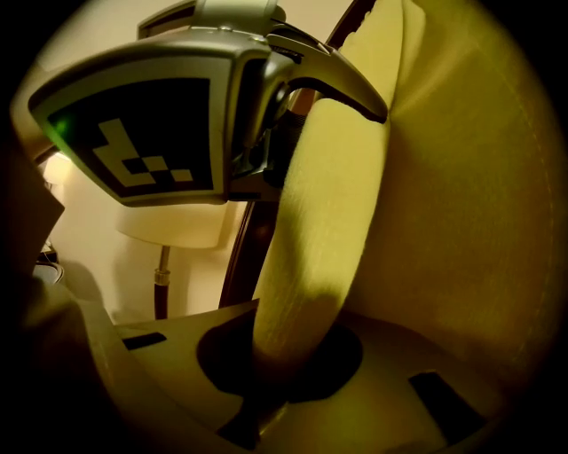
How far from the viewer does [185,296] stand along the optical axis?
496mm

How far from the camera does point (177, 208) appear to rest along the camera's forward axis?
0.372 m

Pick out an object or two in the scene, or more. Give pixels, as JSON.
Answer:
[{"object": "floor lamp", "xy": [164, 258]}]
